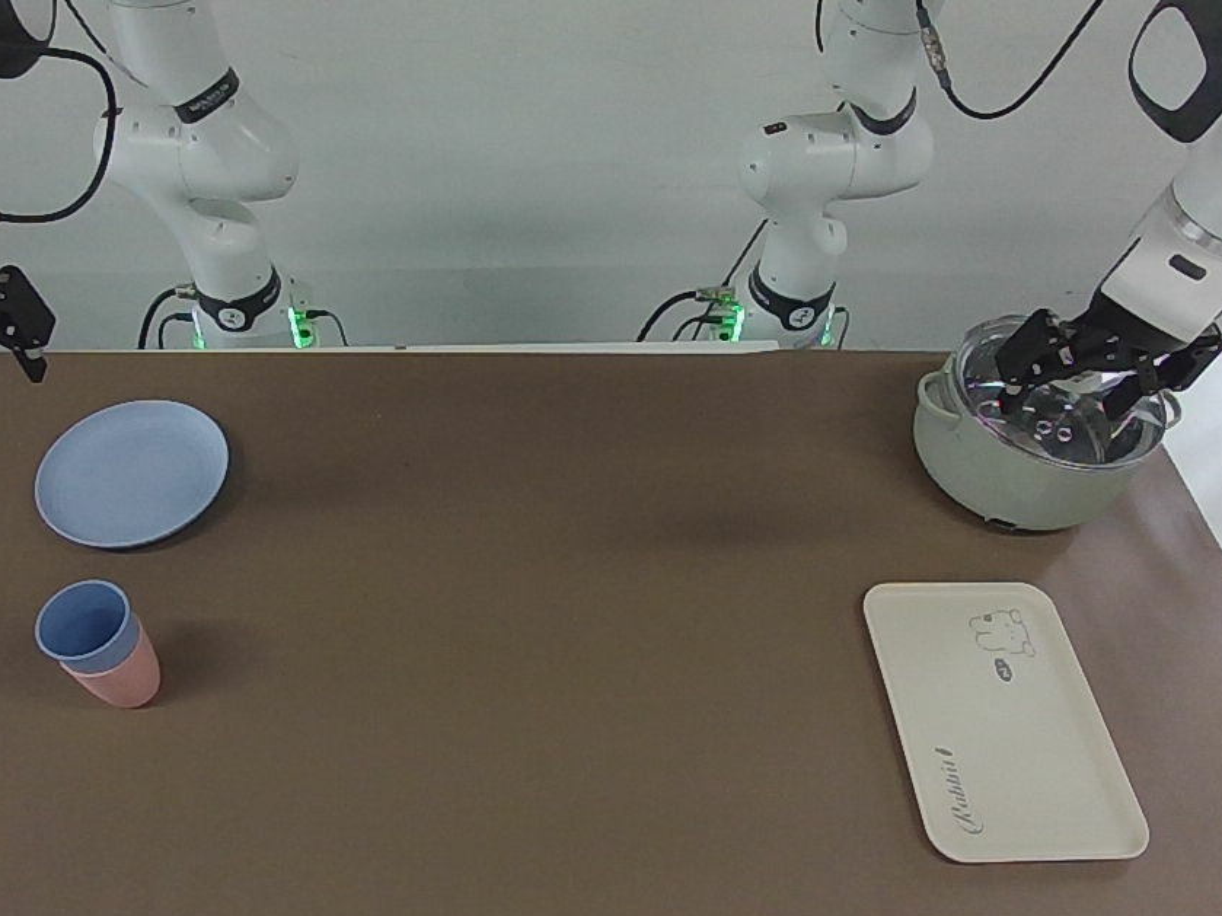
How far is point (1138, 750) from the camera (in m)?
0.922
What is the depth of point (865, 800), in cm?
88.6
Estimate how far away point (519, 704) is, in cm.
94.1
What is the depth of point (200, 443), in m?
1.128
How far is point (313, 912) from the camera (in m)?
0.819
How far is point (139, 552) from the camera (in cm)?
104.1
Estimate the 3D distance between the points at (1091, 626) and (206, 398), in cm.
111.0
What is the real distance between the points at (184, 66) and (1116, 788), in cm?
125.5
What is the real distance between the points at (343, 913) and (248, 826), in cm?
12.7
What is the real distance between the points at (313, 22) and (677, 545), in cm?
108.9
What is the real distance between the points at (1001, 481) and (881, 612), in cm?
21.1
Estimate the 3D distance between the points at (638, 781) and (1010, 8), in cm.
146.3
